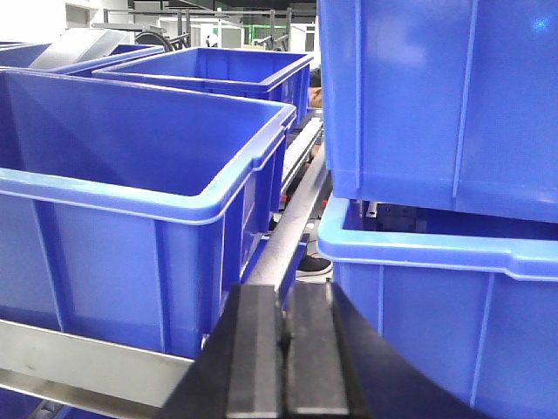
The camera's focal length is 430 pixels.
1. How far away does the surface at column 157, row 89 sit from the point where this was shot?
That's 61.0 centimetres.
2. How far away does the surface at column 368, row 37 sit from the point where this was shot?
That's 30.2 centimetres.
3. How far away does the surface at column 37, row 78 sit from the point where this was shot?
That's 64.9 centimetres.
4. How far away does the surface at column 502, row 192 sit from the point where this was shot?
That's 32.8 centimetres.
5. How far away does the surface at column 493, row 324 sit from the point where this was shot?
That's 31.0 centimetres.
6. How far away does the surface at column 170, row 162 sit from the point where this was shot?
That's 64.8 centimetres.
